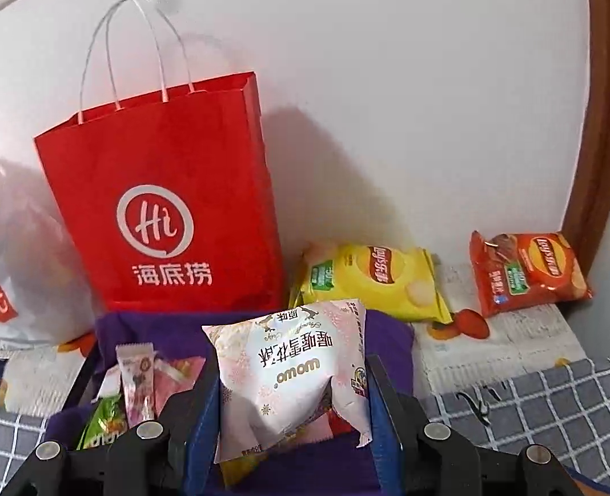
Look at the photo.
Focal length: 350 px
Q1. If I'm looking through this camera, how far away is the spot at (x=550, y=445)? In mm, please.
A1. 239 mm

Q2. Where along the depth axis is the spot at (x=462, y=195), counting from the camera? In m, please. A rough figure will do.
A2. 0.45 m

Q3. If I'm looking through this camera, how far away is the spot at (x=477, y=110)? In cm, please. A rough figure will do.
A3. 38 cm

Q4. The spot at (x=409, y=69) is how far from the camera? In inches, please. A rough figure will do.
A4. 14 in

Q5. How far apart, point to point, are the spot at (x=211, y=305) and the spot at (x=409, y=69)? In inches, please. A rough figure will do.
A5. 14 in

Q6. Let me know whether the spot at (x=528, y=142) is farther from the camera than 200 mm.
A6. yes

